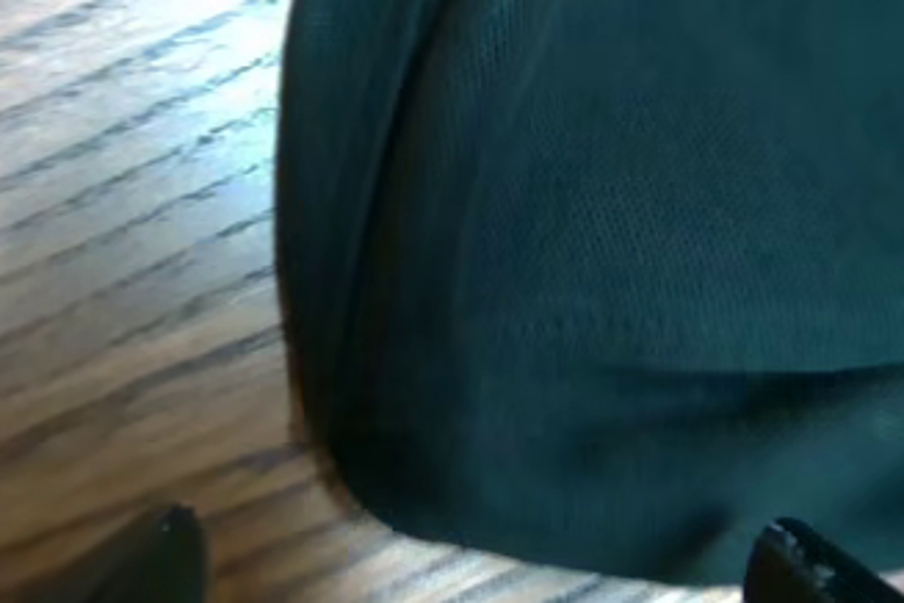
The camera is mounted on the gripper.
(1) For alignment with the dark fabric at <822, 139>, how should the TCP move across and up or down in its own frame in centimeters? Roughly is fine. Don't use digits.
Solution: five centimetres right, then three centimetres up
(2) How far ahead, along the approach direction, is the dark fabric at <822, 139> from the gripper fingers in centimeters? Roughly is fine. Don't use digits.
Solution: five centimetres
